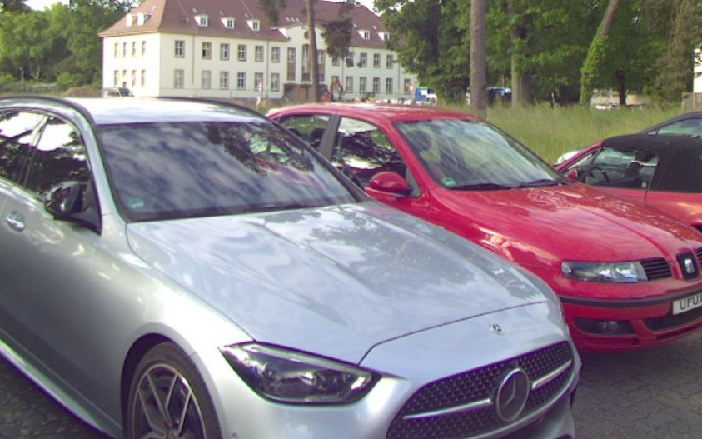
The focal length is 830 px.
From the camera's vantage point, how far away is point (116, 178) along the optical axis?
365 centimetres

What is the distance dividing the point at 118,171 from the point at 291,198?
821mm

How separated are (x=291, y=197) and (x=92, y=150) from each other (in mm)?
986

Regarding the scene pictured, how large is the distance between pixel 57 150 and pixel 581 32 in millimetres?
46056

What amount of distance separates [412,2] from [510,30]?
93.3 ft

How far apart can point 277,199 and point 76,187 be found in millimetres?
933

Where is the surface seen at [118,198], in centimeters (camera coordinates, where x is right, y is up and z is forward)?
(-100, 8, 354)

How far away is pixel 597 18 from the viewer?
47.3 metres

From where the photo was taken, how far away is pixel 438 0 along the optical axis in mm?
72229

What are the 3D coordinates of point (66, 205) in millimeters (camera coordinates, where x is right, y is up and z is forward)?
(-1267, 59, 3631)

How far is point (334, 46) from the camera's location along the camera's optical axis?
5662 centimetres

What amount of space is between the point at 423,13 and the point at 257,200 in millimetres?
71682

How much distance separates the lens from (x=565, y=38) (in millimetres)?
47463

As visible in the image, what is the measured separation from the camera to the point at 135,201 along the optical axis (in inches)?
147

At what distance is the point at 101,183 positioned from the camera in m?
3.71

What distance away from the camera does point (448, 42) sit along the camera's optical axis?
246ft

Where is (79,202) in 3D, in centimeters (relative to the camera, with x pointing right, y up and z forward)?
(-114, 6, 344)

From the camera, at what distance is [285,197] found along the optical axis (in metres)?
4.02
